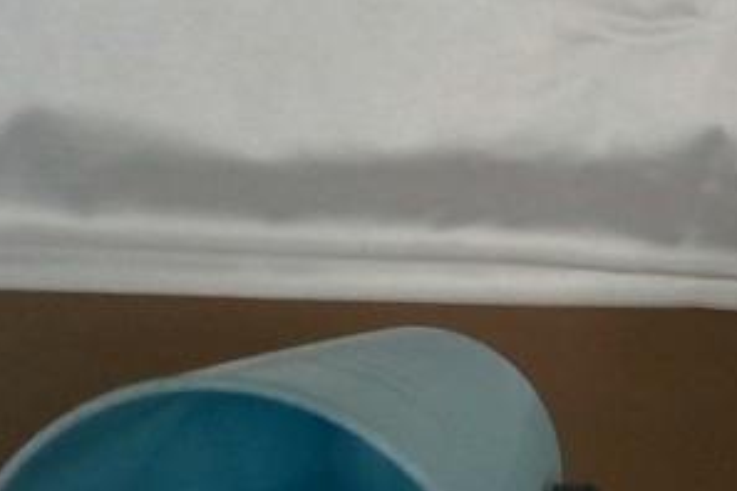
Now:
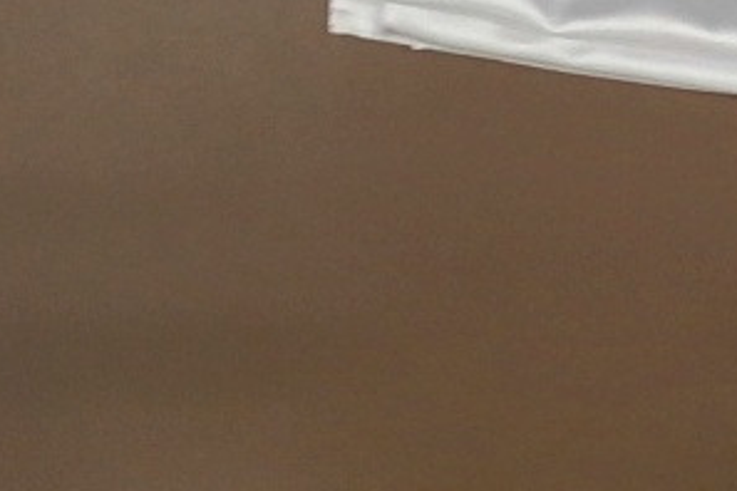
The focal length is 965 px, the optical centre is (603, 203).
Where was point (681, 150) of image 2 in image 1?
[103, 379]
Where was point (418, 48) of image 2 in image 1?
out of view
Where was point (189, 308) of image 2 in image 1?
out of view
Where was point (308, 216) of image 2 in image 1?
out of view
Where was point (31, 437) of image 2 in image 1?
out of view
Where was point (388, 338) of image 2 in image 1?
out of view
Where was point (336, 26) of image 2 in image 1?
out of view
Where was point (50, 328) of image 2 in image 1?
out of view
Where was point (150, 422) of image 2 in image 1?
out of view
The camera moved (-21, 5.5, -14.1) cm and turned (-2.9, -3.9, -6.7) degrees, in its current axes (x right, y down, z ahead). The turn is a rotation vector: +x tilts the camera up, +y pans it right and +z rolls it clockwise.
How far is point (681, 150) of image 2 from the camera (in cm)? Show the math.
Same point in image 1: (103, 379)
Lens distortion: small
Without the rotation = (103, 379) rotated by (2.9, 3.9, 6.7) degrees = (173, 271)
Disparity in x = 173 - 681 = -508 px
Pixels from centre = 173 - 603 = -430 px
Depth = (focal length * move right - pixels from centre * move ahead) / disparity = (965 * (-21) - (-430) * (-14.1)) / (-508) = (-20265 - 6063) / (-508) = -26328 / (-508) = 51.8 cm
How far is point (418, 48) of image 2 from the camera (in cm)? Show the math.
Same point in image 1: out of view, so can't triangulate
Depth by eye ~ 51.1 cm
